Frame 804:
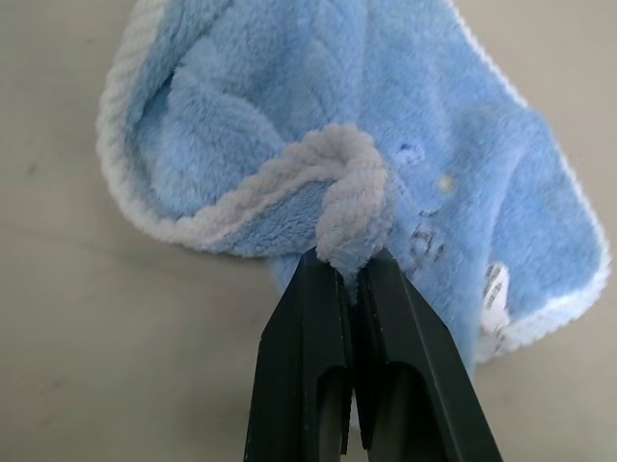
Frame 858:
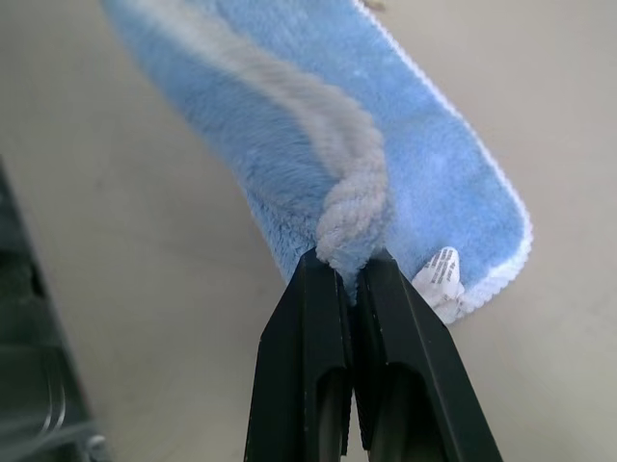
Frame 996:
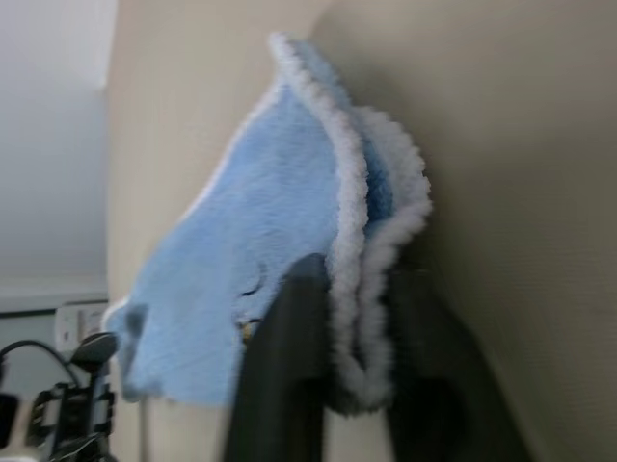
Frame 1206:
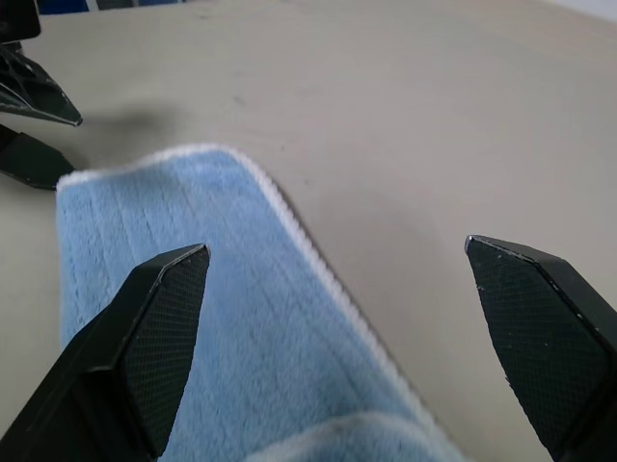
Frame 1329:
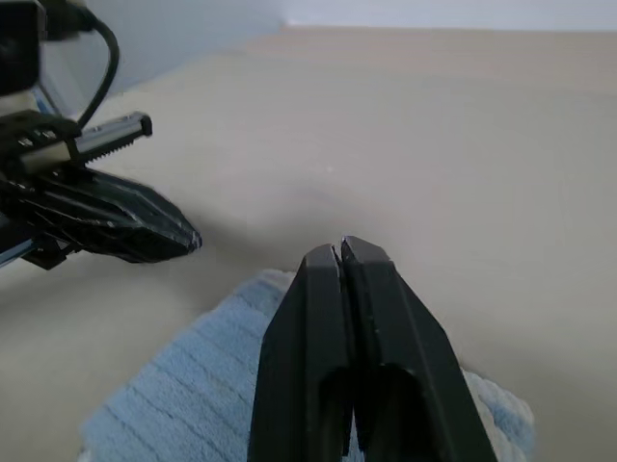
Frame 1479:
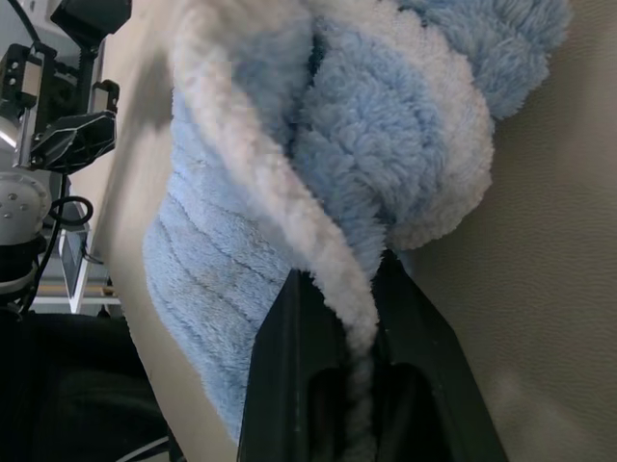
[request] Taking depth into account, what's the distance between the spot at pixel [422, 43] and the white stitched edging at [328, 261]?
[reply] About 1.6 inches
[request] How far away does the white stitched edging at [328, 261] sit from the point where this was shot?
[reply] About 2.4 inches
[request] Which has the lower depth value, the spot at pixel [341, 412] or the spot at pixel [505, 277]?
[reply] The spot at pixel [341, 412]
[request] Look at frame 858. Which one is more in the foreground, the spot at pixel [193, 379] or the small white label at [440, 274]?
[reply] The spot at pixel [193, 379]
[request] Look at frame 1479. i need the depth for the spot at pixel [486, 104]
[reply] About 2.7 inches
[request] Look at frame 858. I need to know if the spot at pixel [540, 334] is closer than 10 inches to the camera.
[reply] Yep
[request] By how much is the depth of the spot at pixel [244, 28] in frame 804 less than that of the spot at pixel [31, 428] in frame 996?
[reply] 8.0 inches
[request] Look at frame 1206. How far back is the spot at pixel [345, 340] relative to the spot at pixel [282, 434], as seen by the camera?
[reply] About 1.0 inches
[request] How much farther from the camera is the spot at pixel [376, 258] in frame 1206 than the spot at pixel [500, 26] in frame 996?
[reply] 4.8 inches
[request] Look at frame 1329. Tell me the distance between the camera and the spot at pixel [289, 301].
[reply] About 2.8 inches
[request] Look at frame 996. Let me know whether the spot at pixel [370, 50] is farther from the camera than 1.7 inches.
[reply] Yep
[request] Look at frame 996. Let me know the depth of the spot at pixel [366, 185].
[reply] About 3.3 inches
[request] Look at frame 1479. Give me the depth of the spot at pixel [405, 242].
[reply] About 3.0 inches
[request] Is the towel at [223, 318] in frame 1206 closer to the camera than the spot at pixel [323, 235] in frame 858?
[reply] Nope
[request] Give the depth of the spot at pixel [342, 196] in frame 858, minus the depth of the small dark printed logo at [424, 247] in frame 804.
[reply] -1.3 inches
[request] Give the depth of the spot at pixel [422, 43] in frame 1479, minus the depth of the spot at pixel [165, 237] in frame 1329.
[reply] -2.5 inches
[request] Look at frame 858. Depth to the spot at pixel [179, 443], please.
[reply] About 4.9 inches
